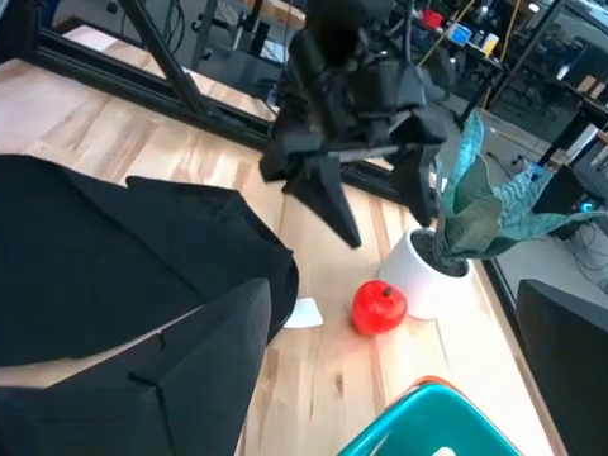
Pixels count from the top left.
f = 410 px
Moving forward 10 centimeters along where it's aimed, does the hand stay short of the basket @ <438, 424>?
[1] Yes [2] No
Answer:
1
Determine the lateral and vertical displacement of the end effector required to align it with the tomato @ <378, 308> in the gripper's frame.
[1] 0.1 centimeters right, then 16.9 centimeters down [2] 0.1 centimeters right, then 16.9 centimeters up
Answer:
1
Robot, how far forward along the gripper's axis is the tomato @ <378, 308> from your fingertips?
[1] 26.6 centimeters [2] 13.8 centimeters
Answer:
1
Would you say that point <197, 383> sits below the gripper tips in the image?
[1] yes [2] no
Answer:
1
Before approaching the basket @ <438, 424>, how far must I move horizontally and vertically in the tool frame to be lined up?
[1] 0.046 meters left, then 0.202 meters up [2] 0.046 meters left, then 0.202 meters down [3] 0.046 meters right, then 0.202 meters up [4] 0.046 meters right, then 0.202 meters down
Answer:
4
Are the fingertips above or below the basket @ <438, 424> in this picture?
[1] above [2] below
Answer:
1
